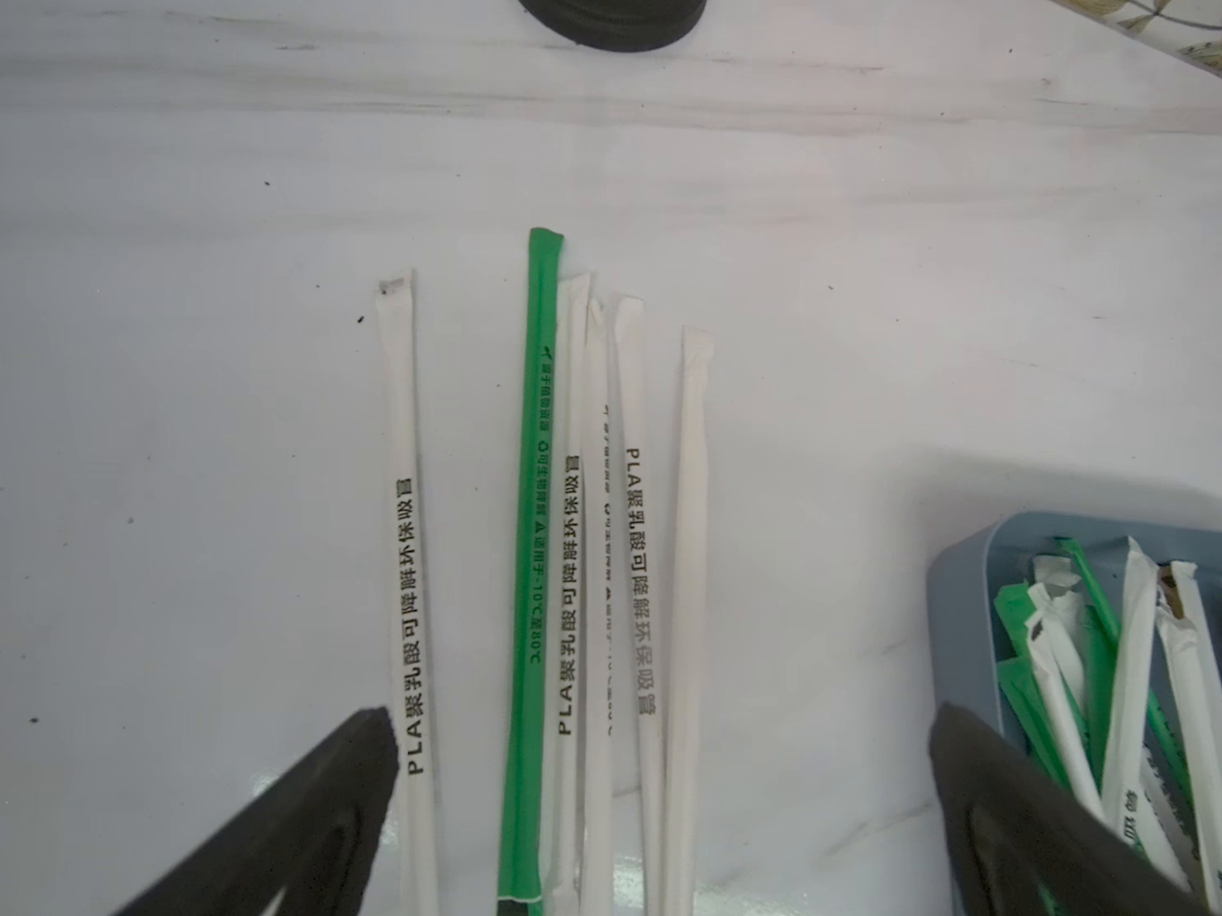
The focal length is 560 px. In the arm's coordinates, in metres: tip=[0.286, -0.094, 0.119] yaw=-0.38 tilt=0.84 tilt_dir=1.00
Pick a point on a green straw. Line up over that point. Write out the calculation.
Green straw: pixel (520, 807)
Going straight down, the gripper lands at: (604, 696)
Error right in the image ≈ -0.025 m
Error up in the image ≈ -0.030 m
Image right, in the arm's axes = (cos(yaw), sin(yaw)) = (cos(-0.38), sin(-0.38)) = (0.929, -0.371)
Image up, in the arm's axes = (-sin(yaw), cos(yaw)) = (0.371, 0.929)
Move = error right × image right + error up × image up = -0.025 × (0.929, -0.371) + (-0.030) × (0.371, 0.929) = (-0.034, -0.019) m
New position = tip + move = (0.286, -0.094) + (-0.034, -0.019) = (0.252, -0.113) m
Distance to move = √((-0.034)² + (-0.019)²) = 0.039 m
Lined up before moving (within 0.02 m)? 0.039 ≥ 0.02, so no
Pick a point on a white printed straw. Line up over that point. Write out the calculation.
White printed straw: pixel (394, 301)
Going straight down, the gripper lands at: (604, 696)
Error right in the image ≈ -0.088 m
Error up in the image ≈ 0.136 m
Image right, in the arm's axes = (cos(yaw), sin(yaw)) = (cos(-0.38), sin(-0.38)) = (0.929, -0.371)
Image up, in the arm's axes = (-sin(yaw), cos(yaw)) = (0.371, 0.929)
Move = error right × image right + error up × image up = -0.088 × (0.929, -0.371) + 0.136 × (0.371, 0.929) = (-0.031, 0.159) m
New position = tip + move = (0.286, -0.094) + (-0.031, 0.159) = (0.255, 0.065) m
Distance to move = √((-0.031)² + 0.159²) = 0.162 m
Lined up before moving (within 0.02 m)? 0.162 ≥ 0.02, so no
